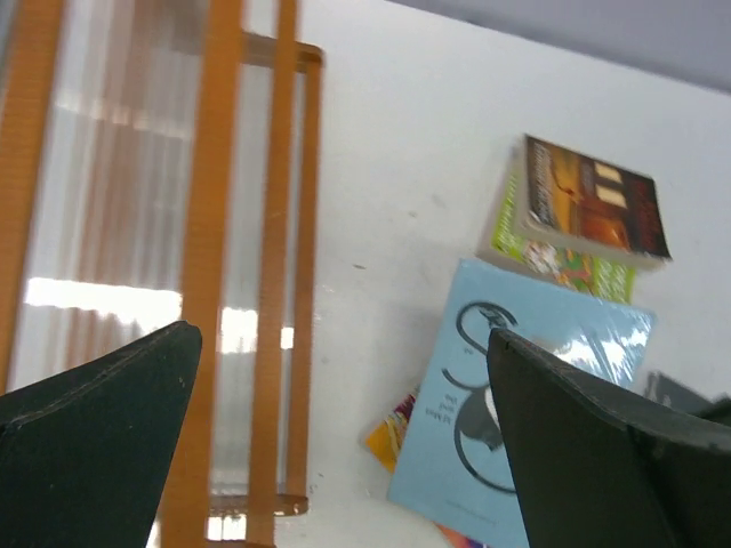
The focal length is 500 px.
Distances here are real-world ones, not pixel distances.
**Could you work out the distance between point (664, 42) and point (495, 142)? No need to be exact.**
Approximately 28 cm.

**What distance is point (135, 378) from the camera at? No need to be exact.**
The camera is 11 cm from point (135, 378).

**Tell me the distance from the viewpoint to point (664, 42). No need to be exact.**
67 cm, roughly.

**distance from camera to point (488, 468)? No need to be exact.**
40 cm.

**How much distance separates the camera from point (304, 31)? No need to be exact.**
Point (304, 31) sits about 60 cm away.

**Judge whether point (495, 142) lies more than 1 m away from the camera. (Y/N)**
N

